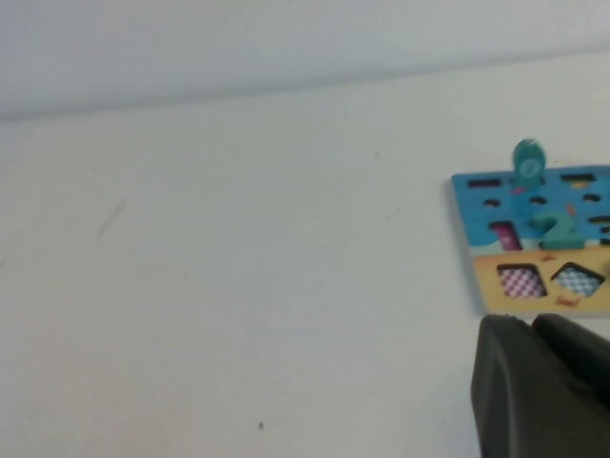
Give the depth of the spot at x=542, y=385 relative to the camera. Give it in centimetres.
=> 8.4
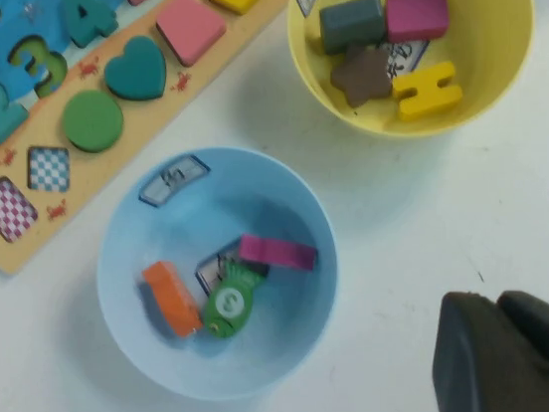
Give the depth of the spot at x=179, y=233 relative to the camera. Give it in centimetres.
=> 35.2
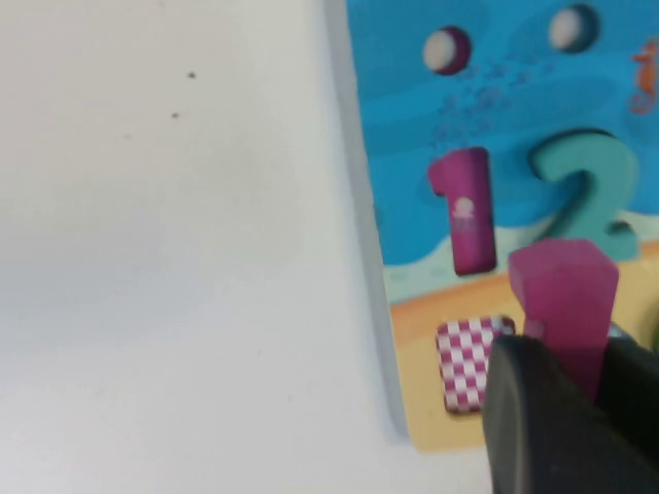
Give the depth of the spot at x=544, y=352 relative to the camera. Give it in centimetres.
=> 10.5
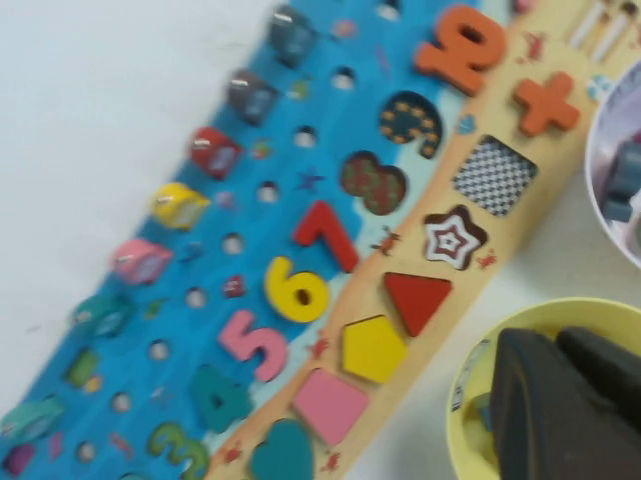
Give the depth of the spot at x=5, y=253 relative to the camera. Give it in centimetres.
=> 40.3
